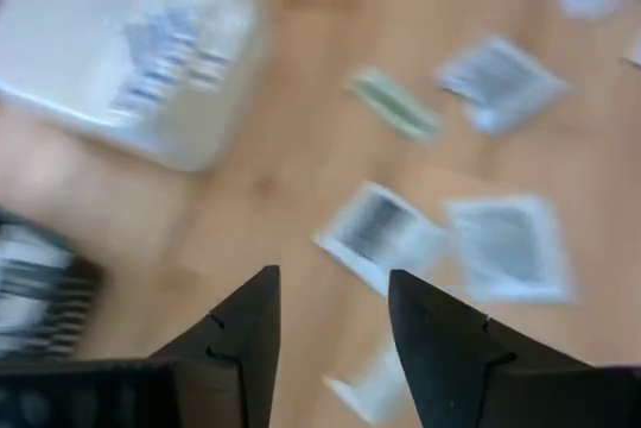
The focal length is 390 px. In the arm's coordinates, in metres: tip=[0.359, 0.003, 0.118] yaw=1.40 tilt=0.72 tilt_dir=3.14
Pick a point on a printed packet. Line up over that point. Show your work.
Printed packet: pixel (378, 226)
Going straight down, the gripper lands at: (352, 322)
Gap right in the image ≈ 0.017 m
Gap up in the image ≈ 0.053 m
Image right, in the arm's axes = (cos(yaw), sin(yaw)) = (cos(1.40), sin(1.40)) = (0.170, 0.985)
Image up, in the arm's axes = (-sin(yaw), cos(yaw)) = (-0.985, 0.170)
Move = gap right × image right + gap up × image up = 0.017 × (0.170, 0.985) + 0.053 × (-0.985, 0.170) = (-0.049, 0.026) m
New position = tip + move = (0.359, 0.003) + (-0.049, 0.026) = (0.310, 0.029) m
Length of the move = √((-0.049)² + 0.026²) = 0.055 m
Lined up before moving (within 0.02 m)? 0.055 ≥ 0.02, so no
